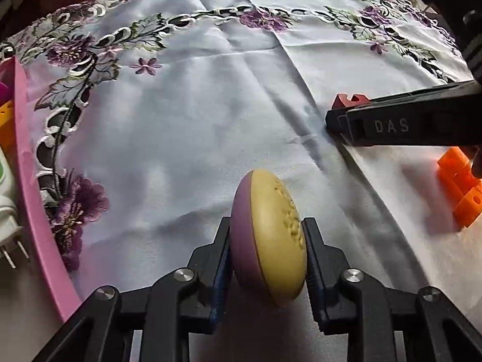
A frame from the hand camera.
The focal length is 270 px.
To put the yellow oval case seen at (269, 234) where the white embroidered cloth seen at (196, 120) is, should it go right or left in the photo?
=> left
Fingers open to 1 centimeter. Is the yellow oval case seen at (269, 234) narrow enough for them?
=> No.
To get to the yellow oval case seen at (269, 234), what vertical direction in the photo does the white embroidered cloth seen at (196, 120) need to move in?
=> down
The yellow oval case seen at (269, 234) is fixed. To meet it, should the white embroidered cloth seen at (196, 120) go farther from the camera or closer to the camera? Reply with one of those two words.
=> closer
